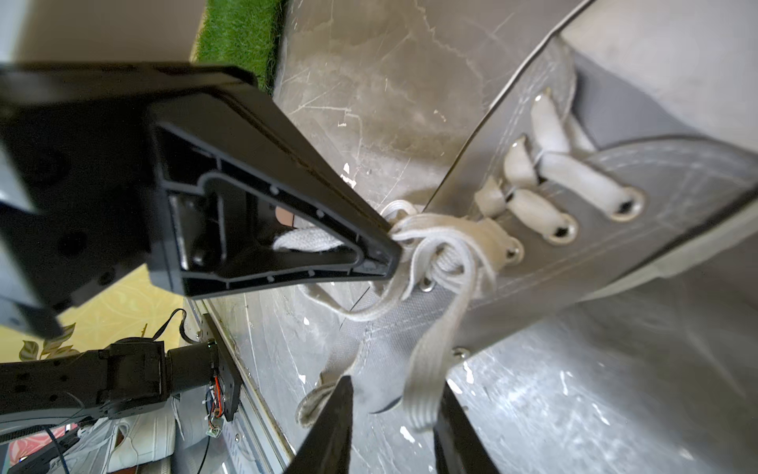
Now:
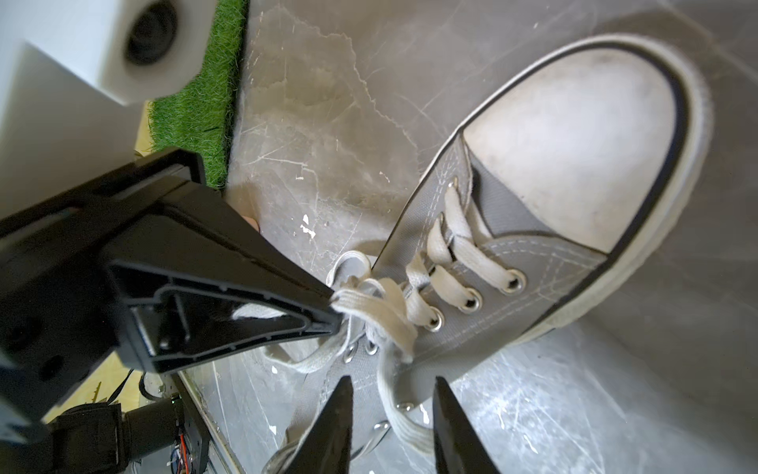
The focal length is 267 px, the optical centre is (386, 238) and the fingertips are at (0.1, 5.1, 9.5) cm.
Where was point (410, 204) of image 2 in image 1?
[476, 135]
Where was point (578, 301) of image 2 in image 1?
[710, 237]
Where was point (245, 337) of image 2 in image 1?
[286, 268]
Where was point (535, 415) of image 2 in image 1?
[610, 383]
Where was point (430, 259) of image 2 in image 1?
[508, 182]
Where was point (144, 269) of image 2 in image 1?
[191, 141]
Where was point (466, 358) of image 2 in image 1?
[541, 302]
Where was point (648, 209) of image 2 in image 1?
out of view
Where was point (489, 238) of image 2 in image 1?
[594, 152]
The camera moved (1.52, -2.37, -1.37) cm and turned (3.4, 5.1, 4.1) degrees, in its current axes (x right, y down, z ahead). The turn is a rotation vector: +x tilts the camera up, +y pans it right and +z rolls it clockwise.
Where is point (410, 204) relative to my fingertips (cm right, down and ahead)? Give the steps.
Same point in image 1: (476, 135)
Lens distortion: small
Corrected for the turn = (476, 135) rotated by (-3.4, -5.1, -4.1) degrees = (442, 150)
Parallax in y = 150 - 204 = -54 px
Pixels from centre = 150 - 238 = -88 px
Depth = (focal length * move down - pixels from centre * move ahead) / parallax = (267 * (-2.37) - (-88) * (-1.37)) / (-54) = (-632.79 - 120.56) / (-54) = -753.35 / (-54) = 14.0 cm
Right of the camera = (x - centre x) * depth / focal length = (410 - 386) * 14.0 / 267 = 1.3 cm
Down from the camera = (y - centre y) * depth / focal length = (204 - 238) * 14.0 / 267 = -1.8 cm
From the fingertips = (right, down, depth) - fingertips = (1.3, -1.8, 14.0) - (0.1, 5.1, 9.5) = (1.2, -6.9, 4.5) cm
Is that point where the fingertips would close? no
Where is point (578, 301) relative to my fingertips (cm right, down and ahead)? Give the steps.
Same point in image 1: (710, 237)
Lens distortion: small
Corrected for the turn = (710, 237) rotated by (-3.4, -5.1, -4.1) degrees = (656, 232)
Parallax in x = 656 - 578 = 78 px
Pixels from centre = 656 - 386 = 270 px
Depth = (focal length * move right - pixels from centre * move ahead) / parallax = (267 * 1.52 - 270 * (-1.37)) / 78 = (405.84 - (-369.9)) / 78 = 775.74 / 78 = 9.9 cm
Right of the camera ≈ 7.1 cm
Down from the camera ≈ 2.2 cm
From the fingertips = (right, down, depth) - fingertips = (7.1, 2.2, 9.9) - (0.1, 5.1, 9.5) = (7.0, -2.9, 0.4) cm
Is that point where the fingertips would close? no
